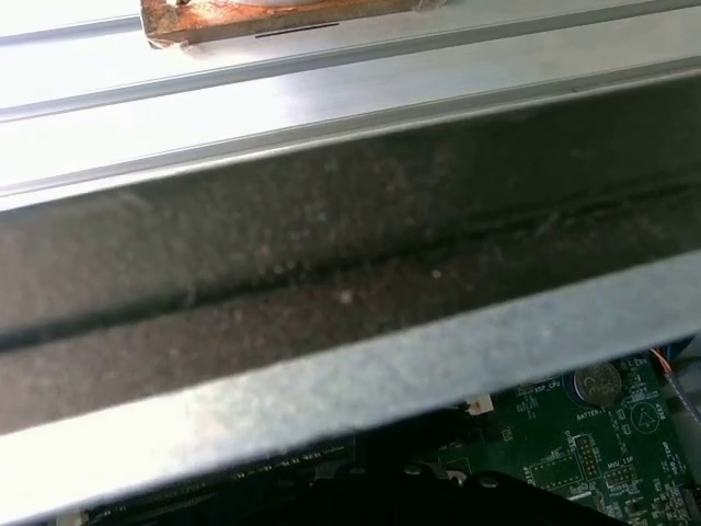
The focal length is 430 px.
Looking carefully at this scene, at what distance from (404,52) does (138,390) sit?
9.41 inches

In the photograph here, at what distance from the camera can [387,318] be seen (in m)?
0.028

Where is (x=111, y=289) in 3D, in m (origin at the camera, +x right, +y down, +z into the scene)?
(-0.014, 0.001, 0.026)

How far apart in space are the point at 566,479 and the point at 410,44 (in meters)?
0.218

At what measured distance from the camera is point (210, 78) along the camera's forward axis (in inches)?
8.49

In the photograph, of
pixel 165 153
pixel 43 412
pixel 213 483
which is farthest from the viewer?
pixel 165 153

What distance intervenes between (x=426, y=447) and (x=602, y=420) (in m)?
0.075

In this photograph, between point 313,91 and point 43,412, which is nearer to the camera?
point 43,412

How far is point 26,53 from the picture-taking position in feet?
0.695

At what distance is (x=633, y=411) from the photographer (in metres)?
0.177

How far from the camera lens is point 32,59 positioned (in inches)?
8.32

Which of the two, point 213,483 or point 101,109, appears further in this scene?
point 101,109

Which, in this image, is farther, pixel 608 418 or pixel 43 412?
pixel 608 418

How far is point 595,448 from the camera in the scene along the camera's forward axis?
0.173m

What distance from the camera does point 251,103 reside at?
0.705ft

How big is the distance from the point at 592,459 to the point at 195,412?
193mm

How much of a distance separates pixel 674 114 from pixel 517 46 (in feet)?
0.788

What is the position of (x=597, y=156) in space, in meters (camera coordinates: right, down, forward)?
(0.017, -0.008, 0.030)

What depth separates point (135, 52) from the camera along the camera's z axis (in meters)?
0.215

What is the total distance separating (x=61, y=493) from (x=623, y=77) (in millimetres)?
296

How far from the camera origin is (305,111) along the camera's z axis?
216 millimetres

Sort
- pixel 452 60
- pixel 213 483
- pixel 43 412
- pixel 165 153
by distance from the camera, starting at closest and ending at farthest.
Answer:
pixel 43 412
pixel 213 483
pixel 165 153
pixel 452 60

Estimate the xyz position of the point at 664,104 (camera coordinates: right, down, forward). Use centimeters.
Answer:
(2.3, -1.2, 3.1)
